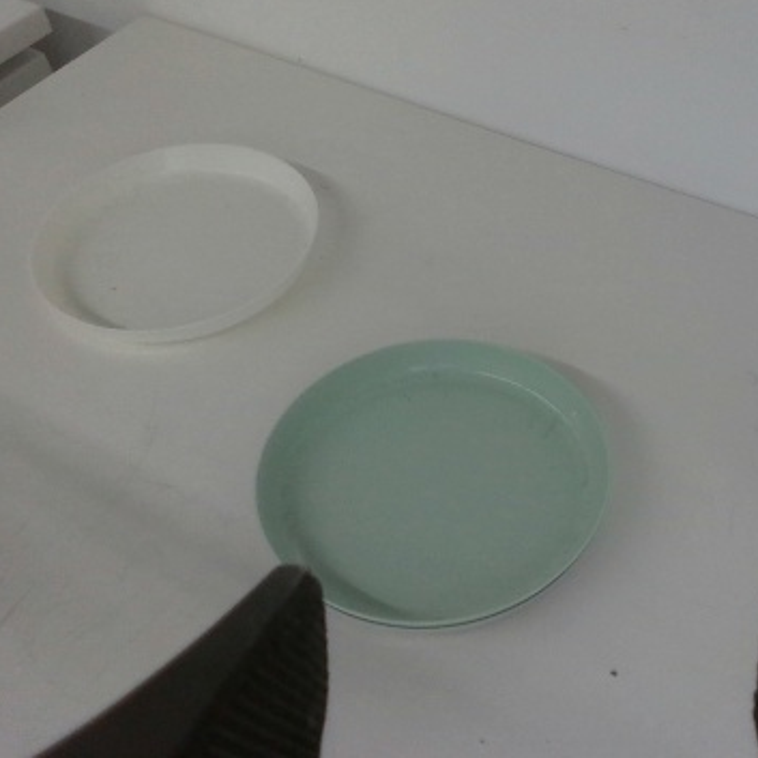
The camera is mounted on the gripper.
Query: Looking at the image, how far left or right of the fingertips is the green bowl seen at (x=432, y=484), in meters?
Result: 0.038m to the left
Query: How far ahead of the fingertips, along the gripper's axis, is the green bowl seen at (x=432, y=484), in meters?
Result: around 0.365m
